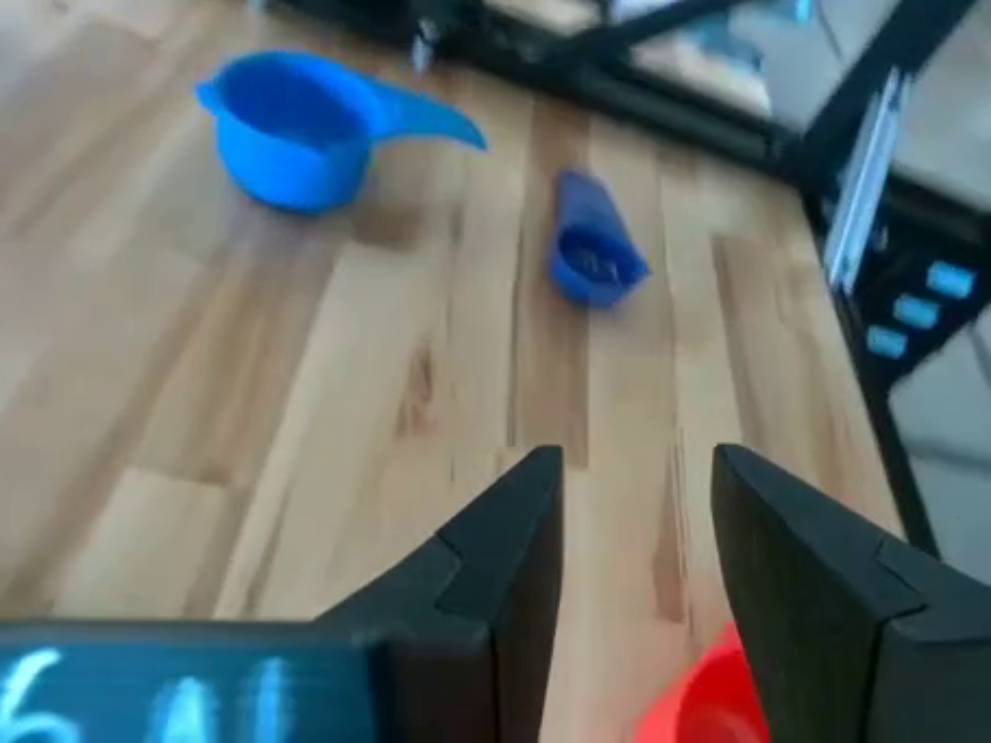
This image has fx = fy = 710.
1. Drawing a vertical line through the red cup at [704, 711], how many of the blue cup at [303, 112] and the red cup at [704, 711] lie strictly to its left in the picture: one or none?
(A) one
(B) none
A
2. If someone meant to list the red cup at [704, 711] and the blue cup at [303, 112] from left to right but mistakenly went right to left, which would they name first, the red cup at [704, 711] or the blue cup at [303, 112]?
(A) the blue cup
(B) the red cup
B
